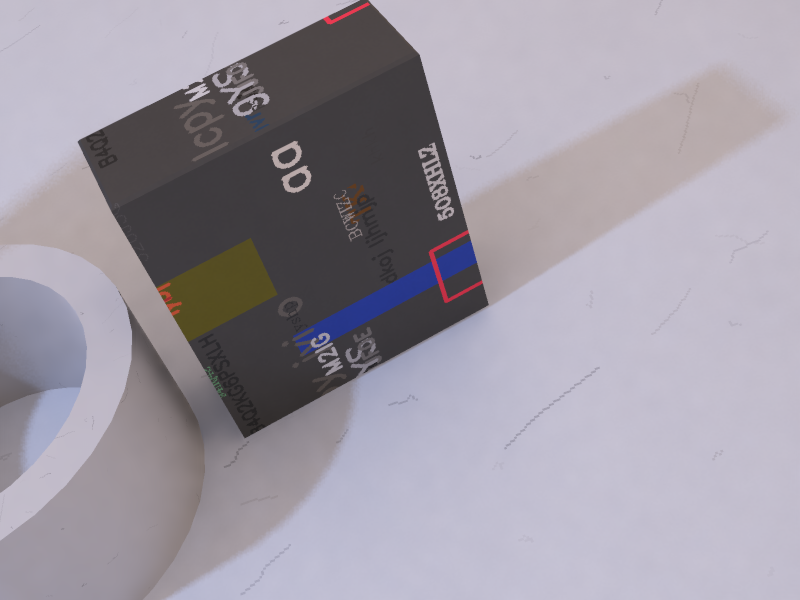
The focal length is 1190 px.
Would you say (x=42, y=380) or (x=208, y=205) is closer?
(x=208, y=205)

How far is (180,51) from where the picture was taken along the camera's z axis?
0.44m

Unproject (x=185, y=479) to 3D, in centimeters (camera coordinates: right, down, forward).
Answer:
(-5.3, 4.4, 29.4)

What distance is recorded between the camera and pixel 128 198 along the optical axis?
248 mm

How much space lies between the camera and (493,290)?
12.78 inches

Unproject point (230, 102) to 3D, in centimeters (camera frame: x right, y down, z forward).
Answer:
(-3.7, -4.3, 26.1)

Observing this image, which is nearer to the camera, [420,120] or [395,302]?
[420,120]

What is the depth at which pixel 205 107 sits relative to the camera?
26.2 cm

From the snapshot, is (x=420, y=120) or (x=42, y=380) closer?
(x=420, y=120)

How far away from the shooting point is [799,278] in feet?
0.99

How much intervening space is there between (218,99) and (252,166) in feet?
0.06

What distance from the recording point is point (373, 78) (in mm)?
257

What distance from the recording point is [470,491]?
0.28 m

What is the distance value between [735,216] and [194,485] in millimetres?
160

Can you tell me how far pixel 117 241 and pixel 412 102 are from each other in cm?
14.5

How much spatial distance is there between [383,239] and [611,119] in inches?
4.15

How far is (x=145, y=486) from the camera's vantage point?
0.28m

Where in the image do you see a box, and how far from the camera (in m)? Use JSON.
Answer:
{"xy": [296, 213], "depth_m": 0.271}
